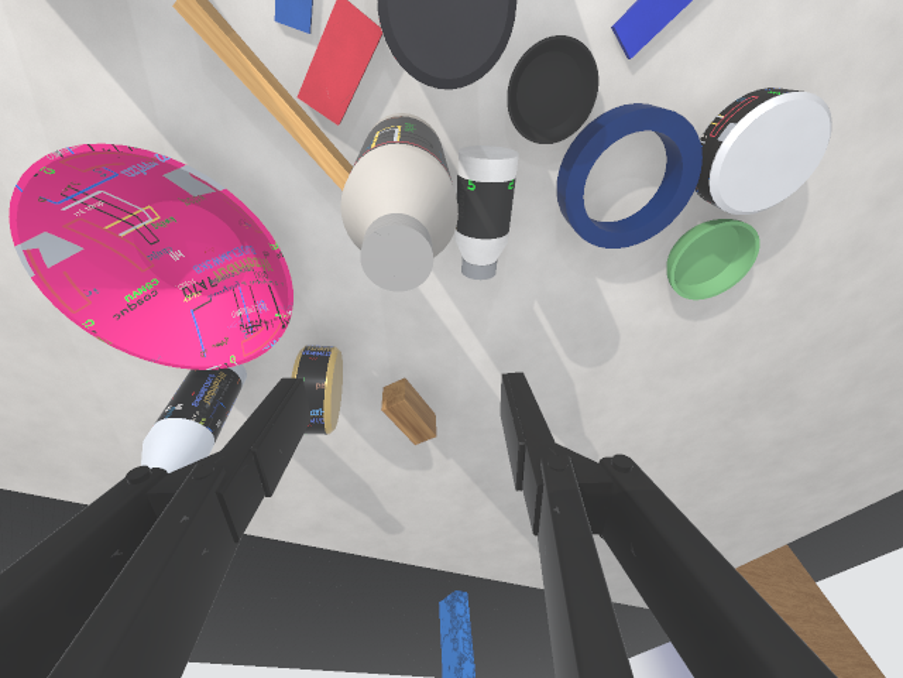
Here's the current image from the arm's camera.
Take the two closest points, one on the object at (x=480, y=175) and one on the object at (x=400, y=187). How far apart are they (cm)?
0.9 centimeters
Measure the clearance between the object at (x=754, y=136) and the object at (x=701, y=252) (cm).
1.0 centimeters
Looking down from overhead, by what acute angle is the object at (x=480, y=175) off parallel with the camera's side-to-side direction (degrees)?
88 degrees
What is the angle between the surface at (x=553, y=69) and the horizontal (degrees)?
0 degrees
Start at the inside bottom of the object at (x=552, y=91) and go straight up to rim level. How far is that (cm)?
0.8 centimeters
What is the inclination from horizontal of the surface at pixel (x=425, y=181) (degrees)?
64 degrees
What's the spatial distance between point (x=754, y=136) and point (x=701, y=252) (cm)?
11.1 centimeters
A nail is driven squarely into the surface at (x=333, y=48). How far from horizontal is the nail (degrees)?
90 degrees
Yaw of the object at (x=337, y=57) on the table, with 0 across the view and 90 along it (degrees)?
55 degrees
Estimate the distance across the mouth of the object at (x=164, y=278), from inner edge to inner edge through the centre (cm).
17.5 centimeters
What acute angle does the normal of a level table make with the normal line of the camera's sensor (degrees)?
38 degrees
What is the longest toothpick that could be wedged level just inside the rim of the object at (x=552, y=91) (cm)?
6.2 centimeters
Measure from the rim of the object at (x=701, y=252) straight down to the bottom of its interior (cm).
1.6 centimeters
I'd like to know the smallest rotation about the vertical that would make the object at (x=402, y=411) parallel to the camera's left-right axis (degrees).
63 degrees
